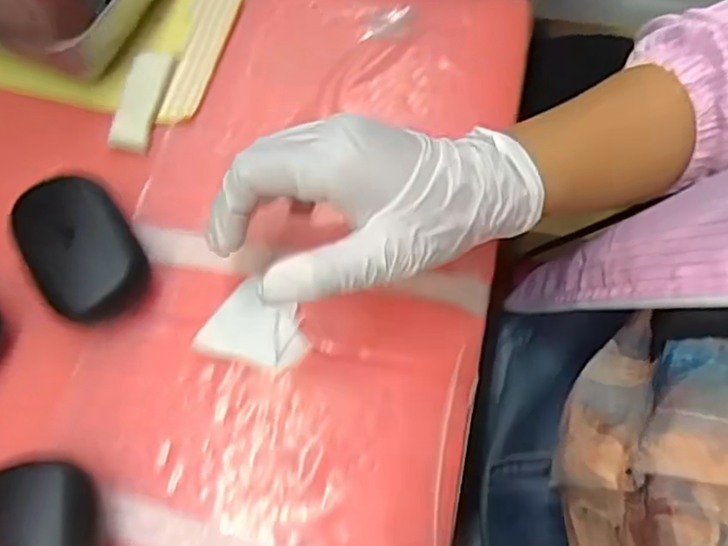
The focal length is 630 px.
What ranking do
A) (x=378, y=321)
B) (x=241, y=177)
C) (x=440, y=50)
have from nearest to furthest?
(x=241, y=177)
(x=378, y=321)
(x=440, y=50)

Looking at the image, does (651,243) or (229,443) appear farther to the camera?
(229,443)

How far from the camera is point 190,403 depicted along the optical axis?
1.031ft

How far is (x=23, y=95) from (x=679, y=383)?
1.268ft

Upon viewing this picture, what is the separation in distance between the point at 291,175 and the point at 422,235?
61 mm

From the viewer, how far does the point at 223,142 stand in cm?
38.1

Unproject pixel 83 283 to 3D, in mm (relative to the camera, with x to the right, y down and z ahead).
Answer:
(-140, 5, 307)

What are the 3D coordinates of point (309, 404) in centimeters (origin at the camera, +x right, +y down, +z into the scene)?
(-2.8, 6.7, 31.6)

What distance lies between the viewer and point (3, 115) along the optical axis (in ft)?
1.231

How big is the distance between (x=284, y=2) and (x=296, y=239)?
0.182 meters

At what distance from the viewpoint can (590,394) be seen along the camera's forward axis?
306mm

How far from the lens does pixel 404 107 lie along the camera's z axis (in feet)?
1.312

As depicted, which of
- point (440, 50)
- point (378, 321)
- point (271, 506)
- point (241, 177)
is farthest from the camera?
point (440, 50)

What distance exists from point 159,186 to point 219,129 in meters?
0.052

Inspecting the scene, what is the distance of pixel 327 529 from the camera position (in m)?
0.291

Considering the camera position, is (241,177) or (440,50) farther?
(440,50)

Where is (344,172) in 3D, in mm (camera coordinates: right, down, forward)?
(-8, -42, 263)

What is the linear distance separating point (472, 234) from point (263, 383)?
128 millimetres

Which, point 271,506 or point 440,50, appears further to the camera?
point 440,50

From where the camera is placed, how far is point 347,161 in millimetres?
263

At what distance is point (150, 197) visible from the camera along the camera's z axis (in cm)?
36.0

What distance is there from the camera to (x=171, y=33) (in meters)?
0.405

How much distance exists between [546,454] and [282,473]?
6.17 inches
